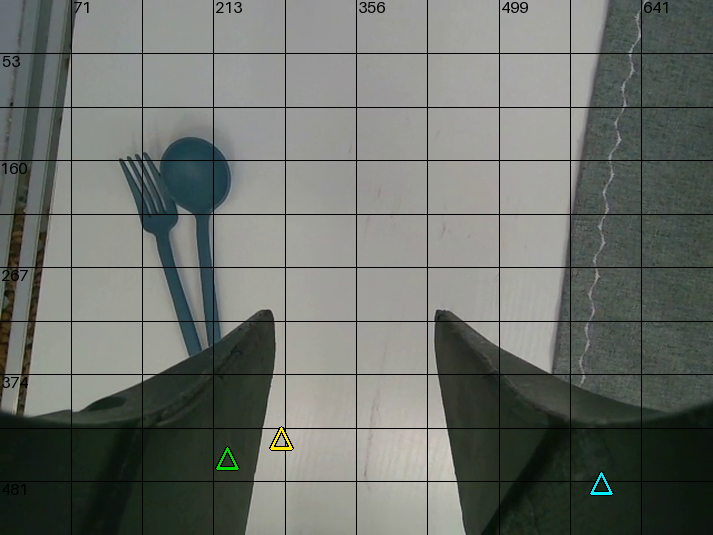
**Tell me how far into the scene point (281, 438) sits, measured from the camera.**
approx. 11.3 inches

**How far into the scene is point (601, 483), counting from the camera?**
approx. 2.1 inches

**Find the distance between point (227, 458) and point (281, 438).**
approx. 8.0 inches

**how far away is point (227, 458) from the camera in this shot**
approx. 3.8 inches

